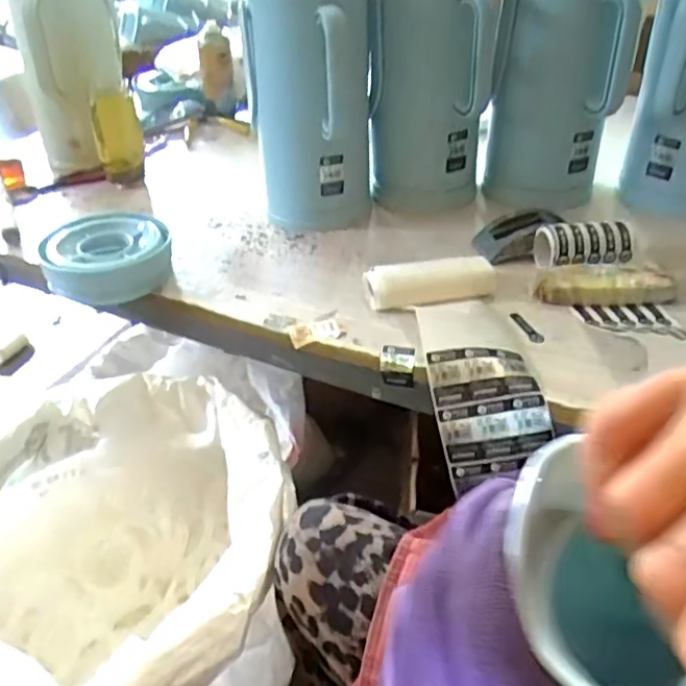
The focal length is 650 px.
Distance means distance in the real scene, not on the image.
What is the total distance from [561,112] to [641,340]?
50.4 cm

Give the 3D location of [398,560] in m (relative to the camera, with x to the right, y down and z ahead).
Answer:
(0.043, 0.168, 0.514)

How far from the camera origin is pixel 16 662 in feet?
1.669

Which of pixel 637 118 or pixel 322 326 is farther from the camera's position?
pixel 637 118

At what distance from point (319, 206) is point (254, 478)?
0.412 metres

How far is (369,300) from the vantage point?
720mm

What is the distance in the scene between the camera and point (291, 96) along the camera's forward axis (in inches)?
30.66

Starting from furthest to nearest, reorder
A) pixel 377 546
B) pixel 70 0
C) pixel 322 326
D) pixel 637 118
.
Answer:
pixel 70 0 → pixel 637 118 → pixel 322 326 → pixel 377 546

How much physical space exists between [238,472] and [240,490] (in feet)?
0.075

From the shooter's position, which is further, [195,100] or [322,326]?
[195,100]

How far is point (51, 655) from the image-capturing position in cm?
61.8

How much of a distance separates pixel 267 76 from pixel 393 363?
0.402 m

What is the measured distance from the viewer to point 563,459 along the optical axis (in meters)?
0.209

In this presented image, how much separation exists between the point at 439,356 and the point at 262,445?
204 millimetres

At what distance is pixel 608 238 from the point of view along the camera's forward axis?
2.466 ft

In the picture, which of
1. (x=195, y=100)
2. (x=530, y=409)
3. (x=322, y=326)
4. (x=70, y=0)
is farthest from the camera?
(x=195, y=100)

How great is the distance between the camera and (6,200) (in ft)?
2.907

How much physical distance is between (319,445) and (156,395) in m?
0.625

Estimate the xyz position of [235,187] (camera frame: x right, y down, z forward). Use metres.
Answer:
(-0.194, -0.280, 1.149)

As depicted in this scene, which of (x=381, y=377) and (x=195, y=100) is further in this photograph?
(x=195, y=100)

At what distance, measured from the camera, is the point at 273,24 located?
737 mm

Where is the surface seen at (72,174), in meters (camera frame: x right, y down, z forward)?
(-0.433, -0.269, 1.010)

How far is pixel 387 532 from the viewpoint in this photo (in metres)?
0.537
